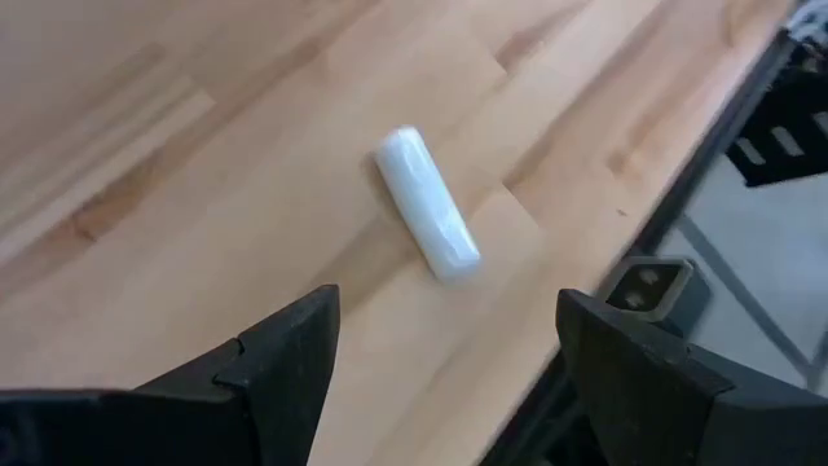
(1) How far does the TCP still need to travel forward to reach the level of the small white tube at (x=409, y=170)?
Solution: 11 centimetres
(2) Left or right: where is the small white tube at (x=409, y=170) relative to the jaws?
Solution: left
